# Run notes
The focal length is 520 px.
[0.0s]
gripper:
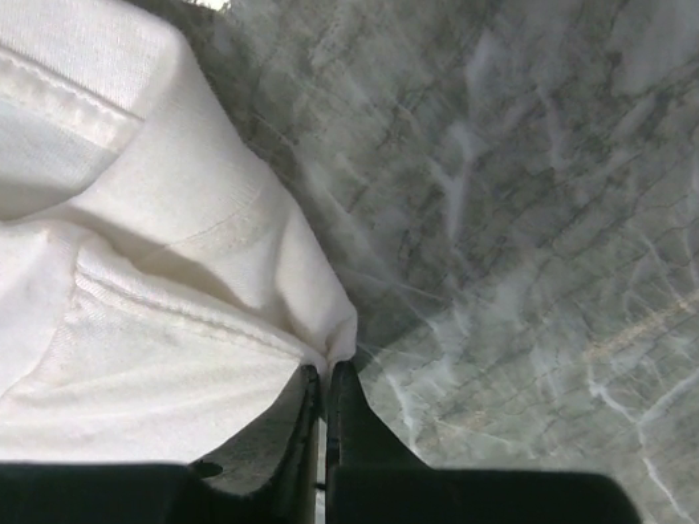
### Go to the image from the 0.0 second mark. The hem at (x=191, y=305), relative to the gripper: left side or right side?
left

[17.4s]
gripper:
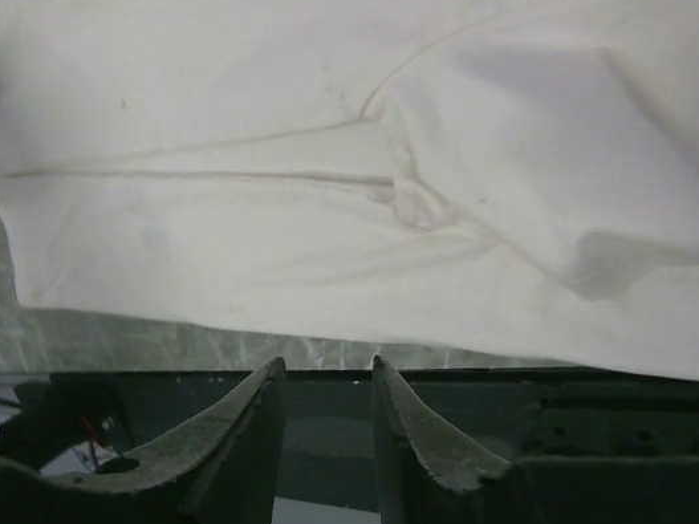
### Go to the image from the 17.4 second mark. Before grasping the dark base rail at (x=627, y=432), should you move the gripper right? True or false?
True.

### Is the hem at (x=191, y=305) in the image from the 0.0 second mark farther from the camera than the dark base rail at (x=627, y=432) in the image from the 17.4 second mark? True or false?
False.

